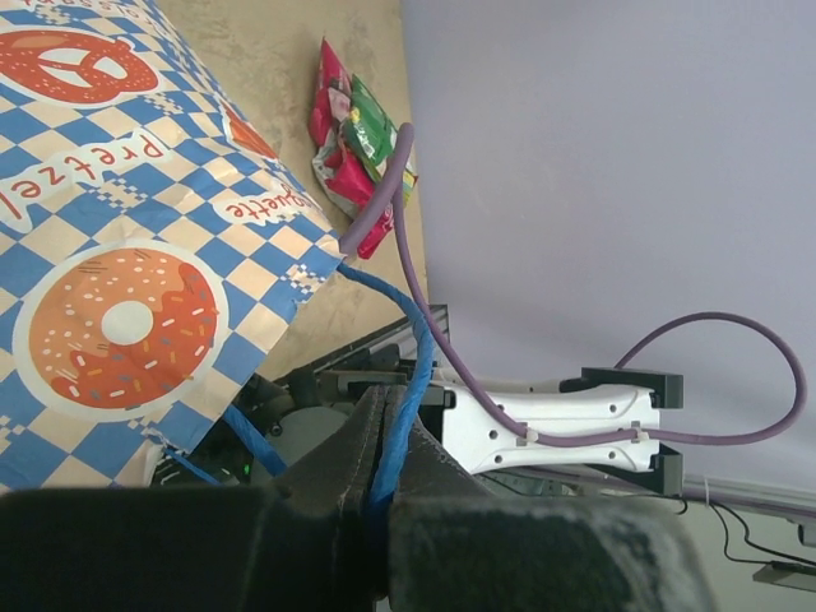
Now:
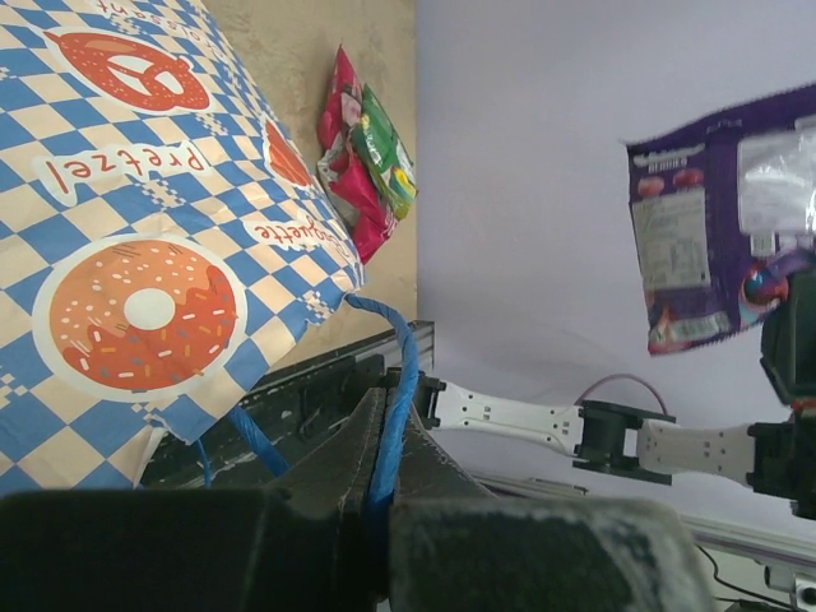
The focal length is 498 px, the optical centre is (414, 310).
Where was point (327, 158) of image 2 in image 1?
[321, 156]
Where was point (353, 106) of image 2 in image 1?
[342, 100]
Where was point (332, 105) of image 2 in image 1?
[320, 101]
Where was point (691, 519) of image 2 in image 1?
[720, 482]
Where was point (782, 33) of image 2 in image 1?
out of view
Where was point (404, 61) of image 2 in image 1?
[392, 44]
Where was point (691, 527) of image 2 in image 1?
[720, 490]
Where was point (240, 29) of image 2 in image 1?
[219, 36]
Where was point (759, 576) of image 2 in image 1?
[792, 535]
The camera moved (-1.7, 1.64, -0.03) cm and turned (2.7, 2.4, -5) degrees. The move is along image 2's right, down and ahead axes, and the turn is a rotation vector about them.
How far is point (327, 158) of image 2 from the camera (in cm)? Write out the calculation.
In image 1: (321, 156)
Lens distortion: small
Without the rotation = (321, 156) rotated by (-2.7, -2.4, 5) degrees = (313, 172)
Shift in x = 313 - 327 = -14 px
Pixels from centre = 313 - 414 = -101 px
Depth = (focal length * move right - pixels from centre * move ahead) / shift = (498 * (-1.7) - (-101) * (-0.03)) / (-14) = (-846.6 - 3.03) / (-14) = -849.63 / (-14) = 60.7 cm
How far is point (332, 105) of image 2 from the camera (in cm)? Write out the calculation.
In image 1: (320, 101)
Lens distortion: small
Without the rotation = (320, 101) rotated by (-2.7, -2.4, 5) degrees = (318, 118)
Shift in x = 318 - 332 = -14 px
Pixels from centre = 318 - 414 = -96 px
Depth = (focal length * move right - pixels from centre * move ahead) / shift = (498 * (-1.7) - (-96) * (-0.03)) / (-14) = (-846.6 - 2.88) / (-14) = -849.48 / (-14) = 60.7 cm
